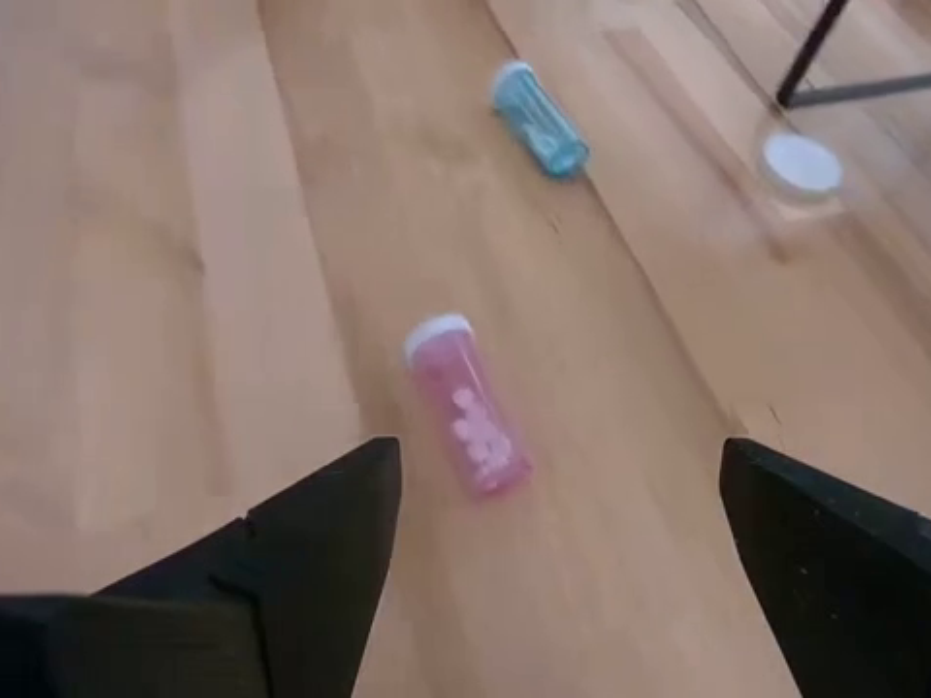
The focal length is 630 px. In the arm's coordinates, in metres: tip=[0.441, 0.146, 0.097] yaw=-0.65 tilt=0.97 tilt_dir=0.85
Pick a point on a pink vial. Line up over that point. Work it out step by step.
Pink vial: at (468, 412)
Going straight down, the gripper lands at: (504, 605)
Offset right in the image ≈ -0.015 m
Offset up in the image ≈ 0.066 m
Image right, in the arm's axes = (cos(yaw), sin(yaw)) = (cos(-0.65), sin(-0.65)) = (0.796, -0.605)
Image up, in the arm's axes = (-sin(yaw), cos(yaw)) = (0.605, 0.796)
Move = offset right × image right + offset up × image up = -0.015 × (0.796, -0.605) + 0.066 × (0.605, 0.796) = (0.028, 0.062) m
New position = tip + move = (0.441, 0.146) + (0.028, 0.062) = (0.469, 0.208) m
Length of the move = √(0.028² + 0.062²) = 0.068 m
Lined up before the move (within 0.02 m)? 0.068 ≥ 0.02, so no
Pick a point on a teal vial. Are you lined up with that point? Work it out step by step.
Teal vial: at (540, 119)
Going straight down, the gripper lands at: (504, 605)
Offset right in the image ≈ 0.014 m
Offset up in the image ≈ 0.229 m
Image right, in the arm's axes = (cos(yaw), sin(yaw)) = (cos(-0.65), sin(-0.65)) = (0.796, -0.605)
Image up, in the arm's axes = (-sin(yaw), cos(yaw)) = (0.605, 0.796)
Move = offset right × image right + offset up × image up = 0.014 × (0.796, -0.605) + 0.229 × (0.605, 0.796) = (0.150, 0.174) m
New position = tip + move = (0.441, 0.146) + (0.150, 0.174) = (0.591, 0.320) m
Length of the move = √(0.150² + 0.174²) = 0.230 m
Lined up (within 0.02 m)? 0.230 ≥ 0.02, so no
